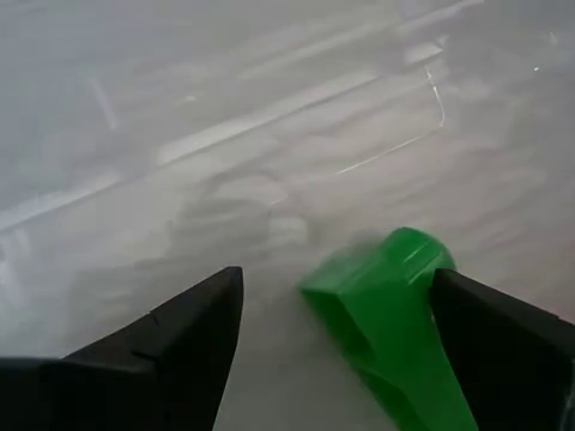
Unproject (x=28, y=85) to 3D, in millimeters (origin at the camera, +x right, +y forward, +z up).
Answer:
(-84, 125, 42)

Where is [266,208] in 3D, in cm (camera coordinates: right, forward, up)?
(-0.7, 13.5, 0.2)

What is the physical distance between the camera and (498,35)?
154 mm

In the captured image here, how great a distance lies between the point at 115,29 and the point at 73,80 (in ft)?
0.073

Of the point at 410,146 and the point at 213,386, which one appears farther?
the point at 410,146

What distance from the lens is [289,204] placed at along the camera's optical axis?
0.137 m

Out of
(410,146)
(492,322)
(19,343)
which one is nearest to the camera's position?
(492,322)

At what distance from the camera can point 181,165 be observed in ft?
0.431

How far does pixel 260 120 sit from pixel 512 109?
0.331 ft

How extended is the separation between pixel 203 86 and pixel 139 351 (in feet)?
0.321

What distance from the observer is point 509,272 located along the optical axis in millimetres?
149

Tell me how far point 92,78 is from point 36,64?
0.058 ft

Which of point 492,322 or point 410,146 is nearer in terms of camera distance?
point 492,322

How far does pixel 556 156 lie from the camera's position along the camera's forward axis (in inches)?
6.12

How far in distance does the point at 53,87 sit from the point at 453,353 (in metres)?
0.142

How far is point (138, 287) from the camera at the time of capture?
0.127 metres

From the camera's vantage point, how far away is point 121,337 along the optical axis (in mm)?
67

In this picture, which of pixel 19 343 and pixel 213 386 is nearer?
pixel 213 386

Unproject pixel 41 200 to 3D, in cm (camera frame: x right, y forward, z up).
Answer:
(-7.9, 12.4, 0.5)

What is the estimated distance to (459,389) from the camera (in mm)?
116

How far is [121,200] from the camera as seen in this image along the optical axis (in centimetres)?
12.8

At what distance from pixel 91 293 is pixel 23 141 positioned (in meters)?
0.053

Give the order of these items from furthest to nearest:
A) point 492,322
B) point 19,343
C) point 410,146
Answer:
point 410,146 → point 19,343 → point 492,322
